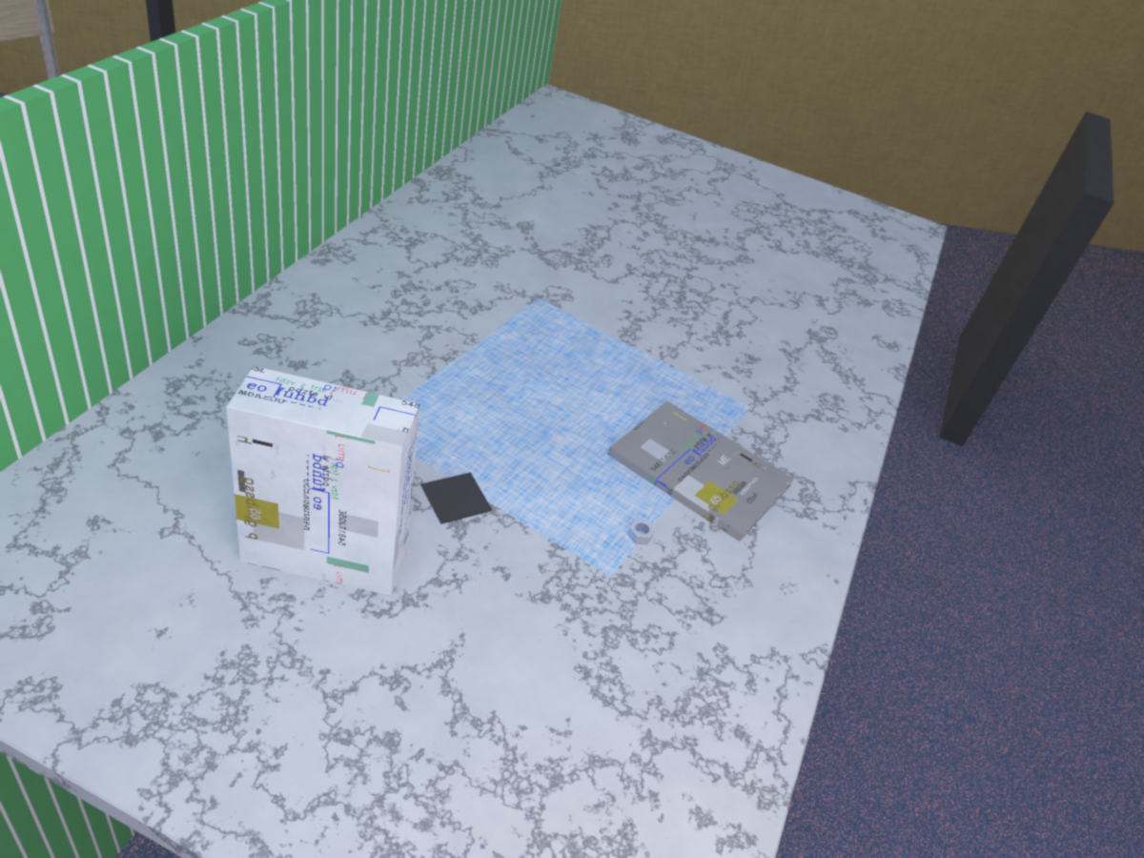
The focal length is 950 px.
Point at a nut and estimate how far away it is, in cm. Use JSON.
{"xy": [638, 536], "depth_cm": 107.0}
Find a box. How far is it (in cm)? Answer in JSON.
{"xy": [322, 479], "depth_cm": 86.8}
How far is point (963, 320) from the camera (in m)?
3.374
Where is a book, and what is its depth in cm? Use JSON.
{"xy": [702, 469], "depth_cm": 117.3}
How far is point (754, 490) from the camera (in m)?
1.162
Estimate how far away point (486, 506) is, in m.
1.077
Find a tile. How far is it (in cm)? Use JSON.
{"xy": [456, 498], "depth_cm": 107.8}
